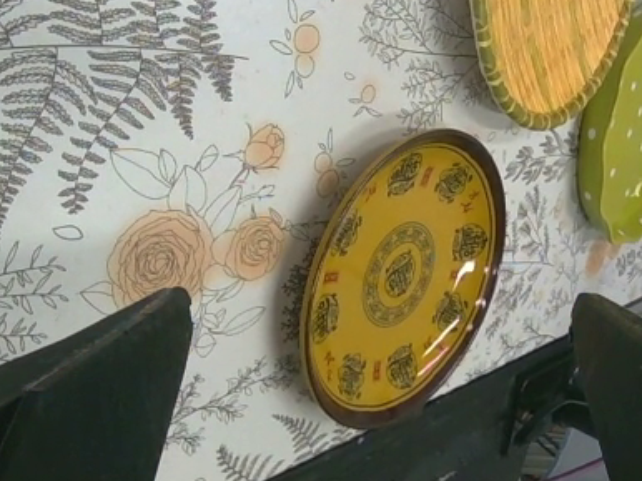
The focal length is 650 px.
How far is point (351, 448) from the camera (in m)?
0.35
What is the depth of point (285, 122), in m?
0.25
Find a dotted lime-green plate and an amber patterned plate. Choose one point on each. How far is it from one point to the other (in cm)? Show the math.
Dotted lime-green plate: at (637, 125), depth ≈ 50.9 cm
Amber patterned plate: at (404, 270), depth ≈ 33.0 cm
Offset in the image plane ≈ 21.3 cm
Depth offset = 50.9 - 33.0 = 17.9 cm
Distance = √(offset in the image plane² + depth offset²) = √(21.3² + 17.9²) = 27.8 cm
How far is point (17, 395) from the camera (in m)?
0.09
